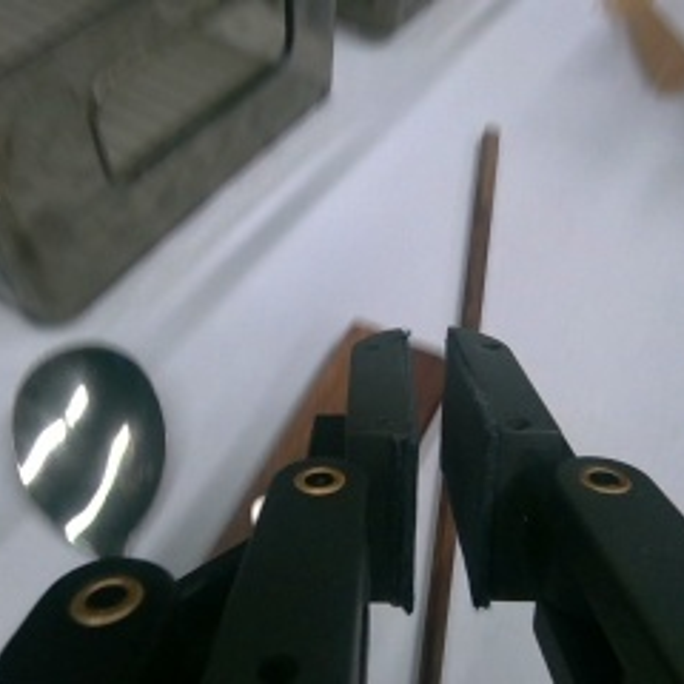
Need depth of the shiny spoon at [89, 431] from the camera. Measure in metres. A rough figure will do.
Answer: 0.15 m
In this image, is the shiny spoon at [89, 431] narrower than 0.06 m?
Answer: yep
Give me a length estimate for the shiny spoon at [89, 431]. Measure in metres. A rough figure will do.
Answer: 0.05 m
